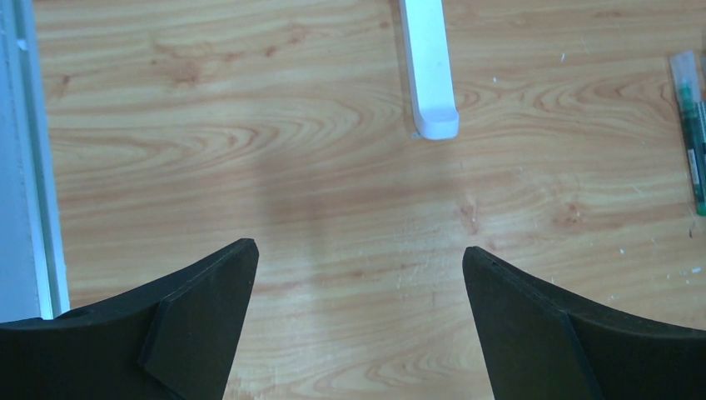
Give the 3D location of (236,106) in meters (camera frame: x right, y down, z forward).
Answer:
(-0.099, -0.078, 0.287)

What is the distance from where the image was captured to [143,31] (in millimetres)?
282

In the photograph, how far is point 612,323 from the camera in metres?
0.07

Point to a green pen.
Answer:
(691, 125)

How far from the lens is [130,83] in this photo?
28.1 cm

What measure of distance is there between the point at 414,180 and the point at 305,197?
0.09 meters

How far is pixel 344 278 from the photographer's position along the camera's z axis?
11.45 inches

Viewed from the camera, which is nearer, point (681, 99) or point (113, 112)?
point (113, 112)

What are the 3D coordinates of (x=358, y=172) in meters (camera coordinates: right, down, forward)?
(-0.001, -0.025, 0.293)

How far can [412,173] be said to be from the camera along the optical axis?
11.64 inches

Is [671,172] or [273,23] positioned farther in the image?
[671,172]

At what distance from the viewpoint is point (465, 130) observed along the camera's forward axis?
29.9 centimetres

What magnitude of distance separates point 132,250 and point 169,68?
0.15m

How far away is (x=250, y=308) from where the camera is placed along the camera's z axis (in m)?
0.28

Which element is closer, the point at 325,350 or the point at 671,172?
the point at 325,350

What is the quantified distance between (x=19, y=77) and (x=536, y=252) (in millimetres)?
437

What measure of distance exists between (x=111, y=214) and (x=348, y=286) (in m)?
0.19

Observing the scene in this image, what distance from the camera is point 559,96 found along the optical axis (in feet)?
1.00
